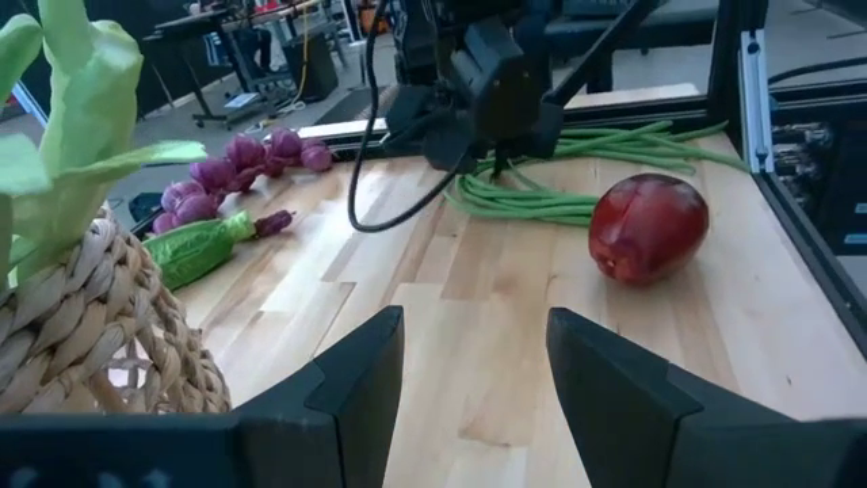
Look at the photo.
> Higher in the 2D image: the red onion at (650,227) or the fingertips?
In the 2D image, the red onion at (650,227) appears higher than the fingertips.
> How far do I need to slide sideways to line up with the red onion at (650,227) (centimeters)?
Maybe 14 cm right.
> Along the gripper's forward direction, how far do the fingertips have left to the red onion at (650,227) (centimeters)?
20 cm ahead.
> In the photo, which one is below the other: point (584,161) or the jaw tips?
The jaw tips appear below point (584,161) in the photo.
